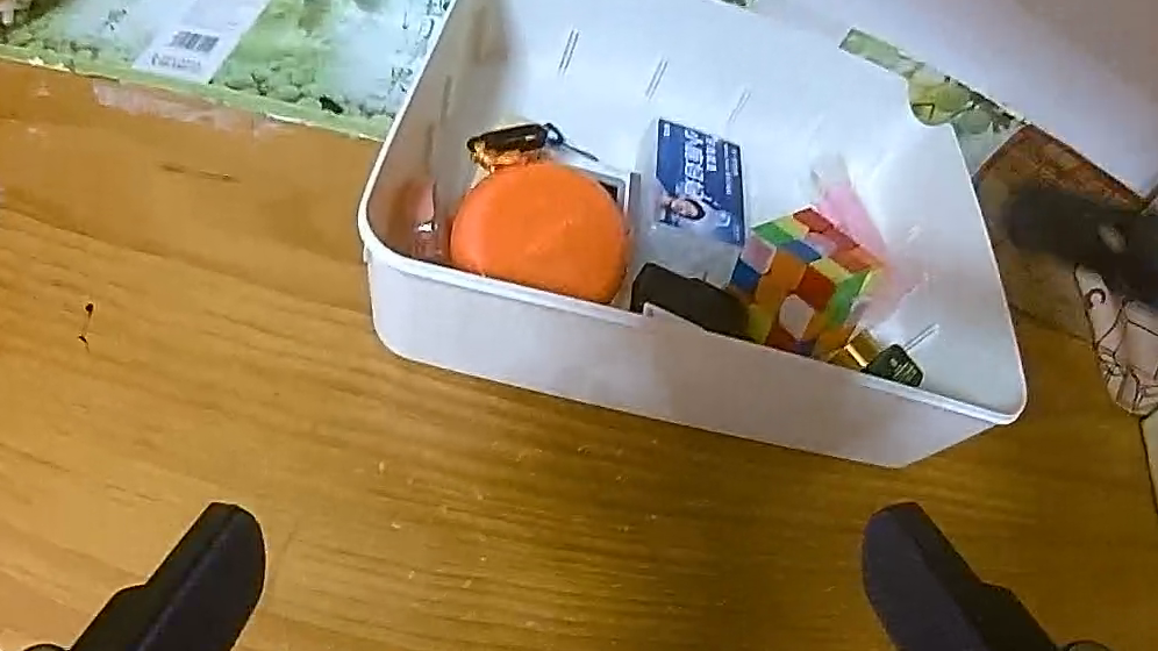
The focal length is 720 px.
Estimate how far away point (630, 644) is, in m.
0.268
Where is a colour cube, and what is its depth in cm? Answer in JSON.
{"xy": [810, 273], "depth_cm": 31.0}
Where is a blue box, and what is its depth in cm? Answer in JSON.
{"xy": [700, 192], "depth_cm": 36.4}
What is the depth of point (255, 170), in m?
0.345
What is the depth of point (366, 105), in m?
0.386
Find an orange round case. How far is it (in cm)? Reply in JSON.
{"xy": [540, 236], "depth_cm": 28.7}
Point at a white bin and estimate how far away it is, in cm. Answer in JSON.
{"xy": [677, 372], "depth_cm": 27.9}
